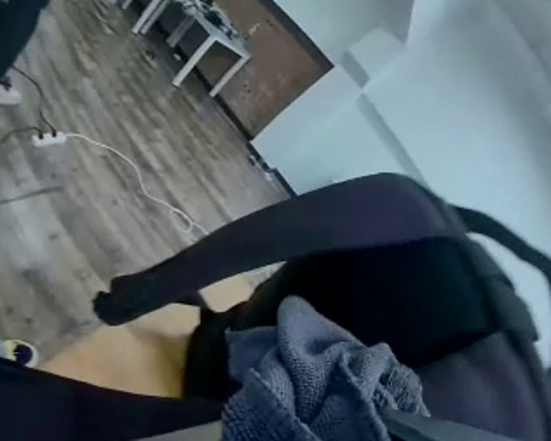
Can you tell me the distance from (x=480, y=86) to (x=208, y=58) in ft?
10.915

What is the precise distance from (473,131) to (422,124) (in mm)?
582

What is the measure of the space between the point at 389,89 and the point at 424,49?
60.3 cm

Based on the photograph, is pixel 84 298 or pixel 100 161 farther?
pixel 100 161

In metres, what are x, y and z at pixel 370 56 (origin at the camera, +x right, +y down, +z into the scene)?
(0.924, -1.787, 2.579)

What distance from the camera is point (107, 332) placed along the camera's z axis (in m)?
0.311

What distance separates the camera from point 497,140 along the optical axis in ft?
7.706

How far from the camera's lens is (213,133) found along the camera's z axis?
115.65 inches

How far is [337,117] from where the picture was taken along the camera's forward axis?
9.919ft

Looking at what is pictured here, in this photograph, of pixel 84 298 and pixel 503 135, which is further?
pixel 503 135

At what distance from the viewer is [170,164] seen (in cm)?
202.8

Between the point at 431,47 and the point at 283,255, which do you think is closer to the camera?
the point at 283,255

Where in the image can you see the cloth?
(307, 422)

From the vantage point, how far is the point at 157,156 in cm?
197.9

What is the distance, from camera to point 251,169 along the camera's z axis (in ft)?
10.111

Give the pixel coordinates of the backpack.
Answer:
[421, 283]

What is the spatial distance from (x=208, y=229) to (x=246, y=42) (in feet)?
9.009

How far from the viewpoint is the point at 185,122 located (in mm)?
2619

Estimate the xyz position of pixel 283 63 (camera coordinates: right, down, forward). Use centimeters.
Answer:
(4.3, -195.4, 319.8)
